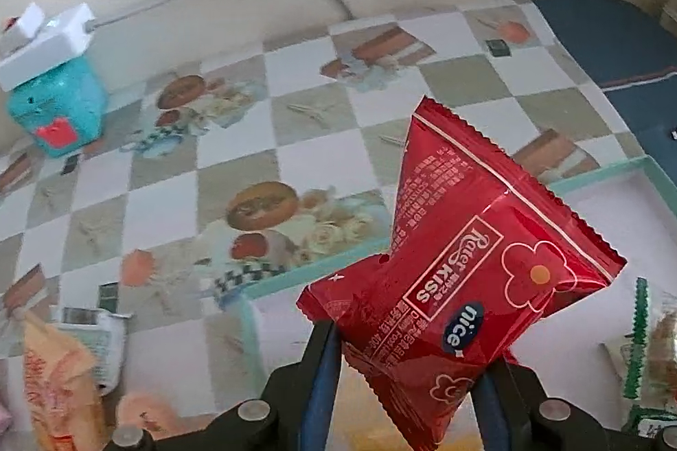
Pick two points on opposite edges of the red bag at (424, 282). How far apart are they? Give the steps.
Physical size ≈ 7.1 cm
Edge pixels: (347, 360), (532, 175)
Apparent size = √((532 − 347)² + (360 − 175)²) = 262 px
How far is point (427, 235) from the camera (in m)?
0.105
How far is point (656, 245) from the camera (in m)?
0.260
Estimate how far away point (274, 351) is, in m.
0.217
